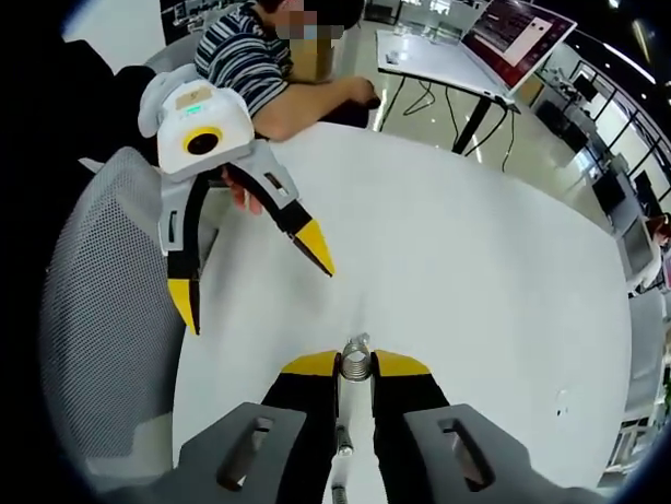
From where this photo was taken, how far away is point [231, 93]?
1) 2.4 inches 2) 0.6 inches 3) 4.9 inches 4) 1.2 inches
3) 4.9 inches
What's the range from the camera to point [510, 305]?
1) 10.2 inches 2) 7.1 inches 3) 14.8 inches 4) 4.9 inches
1) 10.2 inches
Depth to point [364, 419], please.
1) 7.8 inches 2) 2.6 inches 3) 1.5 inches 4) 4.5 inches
1) 7.8 inches
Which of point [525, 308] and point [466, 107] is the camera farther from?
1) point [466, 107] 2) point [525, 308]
1) point [466, 107]
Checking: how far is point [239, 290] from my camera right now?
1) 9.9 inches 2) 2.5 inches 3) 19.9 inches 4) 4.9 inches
1) 9.9 inches
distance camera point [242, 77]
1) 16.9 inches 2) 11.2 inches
2) 11.2 inches
